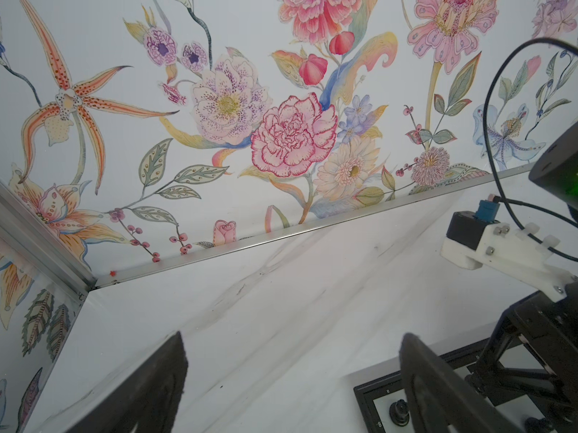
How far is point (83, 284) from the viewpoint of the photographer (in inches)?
18.34

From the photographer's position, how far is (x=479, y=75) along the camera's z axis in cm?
43.0

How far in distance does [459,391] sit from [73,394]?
1.457ft

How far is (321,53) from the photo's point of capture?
0.357 m

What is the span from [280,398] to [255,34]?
0.431 metres

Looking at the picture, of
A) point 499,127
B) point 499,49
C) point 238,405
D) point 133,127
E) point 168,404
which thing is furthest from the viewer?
point 499,127

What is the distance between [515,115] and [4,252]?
3.082 ft

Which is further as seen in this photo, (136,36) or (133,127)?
(133,127)

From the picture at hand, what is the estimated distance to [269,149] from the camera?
42.1 centimetres

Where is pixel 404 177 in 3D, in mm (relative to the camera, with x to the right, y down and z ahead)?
(250, -80, 518)

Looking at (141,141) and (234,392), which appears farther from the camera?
(141,141)

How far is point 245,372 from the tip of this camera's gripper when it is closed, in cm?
25.9

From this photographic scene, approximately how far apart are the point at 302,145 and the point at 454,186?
35.9 cm

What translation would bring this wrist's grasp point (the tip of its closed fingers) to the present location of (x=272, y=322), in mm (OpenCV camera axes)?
(-24, 92, 257)

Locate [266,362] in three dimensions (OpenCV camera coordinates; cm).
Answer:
(-2.8, 17.4, 31.5)

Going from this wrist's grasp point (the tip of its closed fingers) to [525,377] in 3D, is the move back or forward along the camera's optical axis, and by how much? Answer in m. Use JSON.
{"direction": "forward", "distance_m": 0.107}

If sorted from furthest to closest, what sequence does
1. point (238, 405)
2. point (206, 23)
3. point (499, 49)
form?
point (499, 49), point (206, 23), point (238, 405)

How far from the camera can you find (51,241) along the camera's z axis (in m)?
0.416

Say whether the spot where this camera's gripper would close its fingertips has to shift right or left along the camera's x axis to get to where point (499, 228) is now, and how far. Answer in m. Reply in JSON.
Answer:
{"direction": "right", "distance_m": 0.184}

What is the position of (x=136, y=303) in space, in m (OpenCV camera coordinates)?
(-0.251, 0.134, 0.409)

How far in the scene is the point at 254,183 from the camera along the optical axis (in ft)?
1.481

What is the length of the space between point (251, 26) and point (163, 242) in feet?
1.246

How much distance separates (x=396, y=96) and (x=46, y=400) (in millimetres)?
658

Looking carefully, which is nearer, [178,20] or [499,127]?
[178,20]

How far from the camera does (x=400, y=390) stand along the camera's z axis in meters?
0.256

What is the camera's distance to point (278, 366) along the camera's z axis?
310 mm

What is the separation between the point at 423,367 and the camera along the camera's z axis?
79mm
